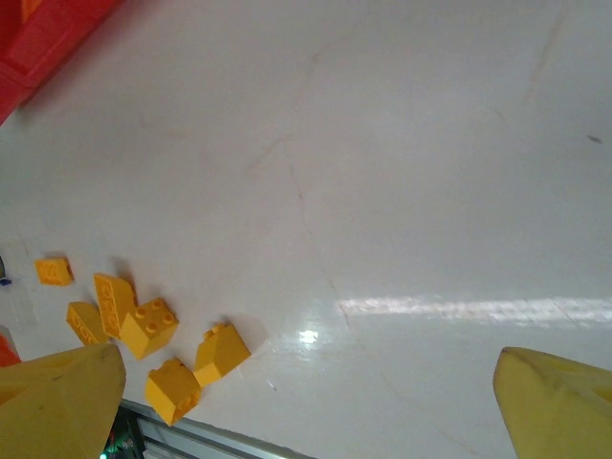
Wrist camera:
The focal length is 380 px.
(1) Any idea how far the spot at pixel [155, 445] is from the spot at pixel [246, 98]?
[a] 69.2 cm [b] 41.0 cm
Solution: [b]
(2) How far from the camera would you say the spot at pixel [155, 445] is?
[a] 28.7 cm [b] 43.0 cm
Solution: [b]
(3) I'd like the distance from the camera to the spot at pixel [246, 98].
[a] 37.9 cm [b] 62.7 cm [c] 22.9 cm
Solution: [c]
